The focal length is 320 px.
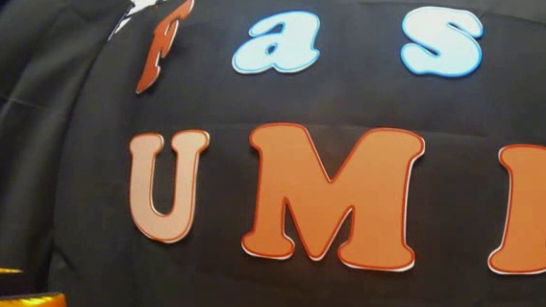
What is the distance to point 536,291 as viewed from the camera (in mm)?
377

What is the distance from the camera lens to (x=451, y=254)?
1.519 feet

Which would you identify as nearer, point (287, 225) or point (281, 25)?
point (287, 225)

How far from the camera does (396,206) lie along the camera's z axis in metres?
0.51

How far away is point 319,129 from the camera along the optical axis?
0.61 metres

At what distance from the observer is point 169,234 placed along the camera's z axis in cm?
67.8

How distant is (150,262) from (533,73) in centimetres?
103.3

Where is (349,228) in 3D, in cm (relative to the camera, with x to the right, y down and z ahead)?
(13.9, 15.7, 54.1)

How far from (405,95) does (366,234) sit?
31.9cm

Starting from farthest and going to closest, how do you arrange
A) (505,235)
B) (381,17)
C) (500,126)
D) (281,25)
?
(281,25)
(381,17)
(500,126)
(505,235)

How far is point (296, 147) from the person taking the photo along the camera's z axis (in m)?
0.61

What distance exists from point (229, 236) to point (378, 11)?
0.68 m

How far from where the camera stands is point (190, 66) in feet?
2.50

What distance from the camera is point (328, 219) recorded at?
55.4cm

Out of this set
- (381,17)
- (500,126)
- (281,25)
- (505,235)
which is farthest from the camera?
(281,25)

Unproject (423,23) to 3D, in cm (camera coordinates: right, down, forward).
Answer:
(31.3, -36.4, 60.8)

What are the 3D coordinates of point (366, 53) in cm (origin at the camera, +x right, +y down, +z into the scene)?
(18.6, -25.5, 62.8)

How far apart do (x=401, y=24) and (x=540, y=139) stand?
428 mm

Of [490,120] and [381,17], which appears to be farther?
[381,17]

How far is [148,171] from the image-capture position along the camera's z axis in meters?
0.73

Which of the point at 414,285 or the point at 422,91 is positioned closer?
the point at 414,285

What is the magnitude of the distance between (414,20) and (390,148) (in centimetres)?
37.8

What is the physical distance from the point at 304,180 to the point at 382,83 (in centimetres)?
27.3
